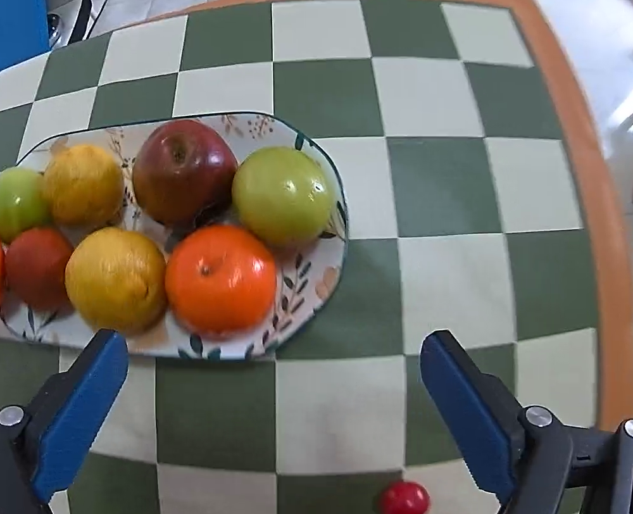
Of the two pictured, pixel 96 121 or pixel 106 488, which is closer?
pixel 106 488

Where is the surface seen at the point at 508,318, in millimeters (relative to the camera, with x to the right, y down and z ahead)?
(128, 42, 236)

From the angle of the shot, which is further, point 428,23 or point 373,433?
point 428,23

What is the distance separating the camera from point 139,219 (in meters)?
0.245

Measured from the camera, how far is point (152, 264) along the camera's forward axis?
19.7 centimetres

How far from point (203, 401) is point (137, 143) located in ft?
0.592

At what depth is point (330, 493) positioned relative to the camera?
0.702ft

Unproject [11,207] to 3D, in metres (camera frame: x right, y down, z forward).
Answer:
(-0.198, -0.028, 0.197)

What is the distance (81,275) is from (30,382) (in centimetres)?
13.2

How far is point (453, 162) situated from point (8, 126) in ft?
1.304

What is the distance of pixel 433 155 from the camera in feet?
0.855

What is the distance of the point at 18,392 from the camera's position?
0.223 meters

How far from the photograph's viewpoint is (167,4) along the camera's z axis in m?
0.674

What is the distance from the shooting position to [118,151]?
24.6 centimetres

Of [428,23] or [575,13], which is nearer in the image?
[428,23]

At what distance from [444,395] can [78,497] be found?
27.0cm

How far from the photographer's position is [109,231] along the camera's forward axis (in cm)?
19.2

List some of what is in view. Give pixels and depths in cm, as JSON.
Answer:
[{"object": "red apple", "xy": [184, 170], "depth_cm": 19.3}, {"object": "oval flower-patterned plate", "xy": [326, 288], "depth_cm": 21.5}, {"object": "green apple", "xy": [283, 195], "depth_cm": 19.6}]
